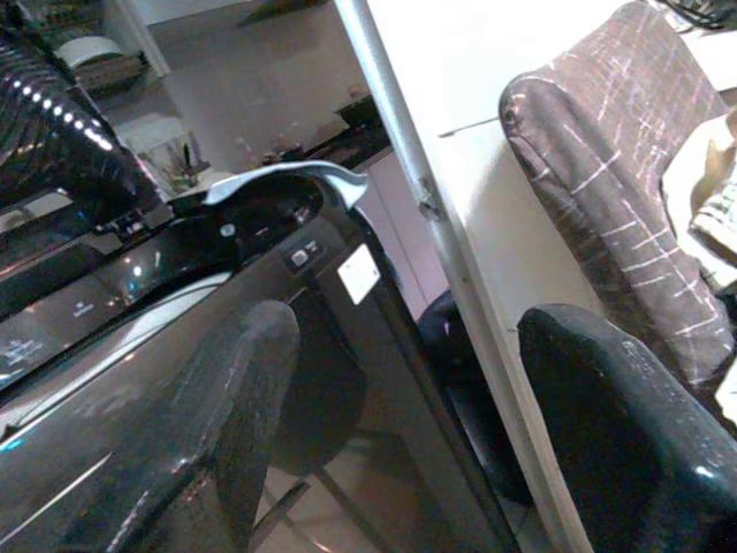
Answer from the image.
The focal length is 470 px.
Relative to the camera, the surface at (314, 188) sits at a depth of 21.0 inches.
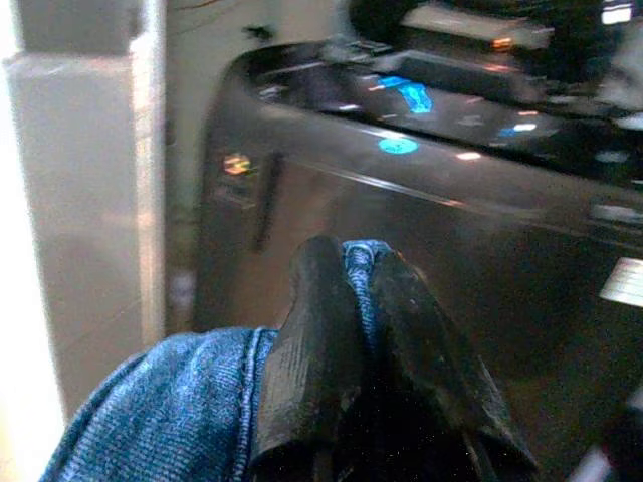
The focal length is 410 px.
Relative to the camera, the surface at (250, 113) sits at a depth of 15.9 inches.
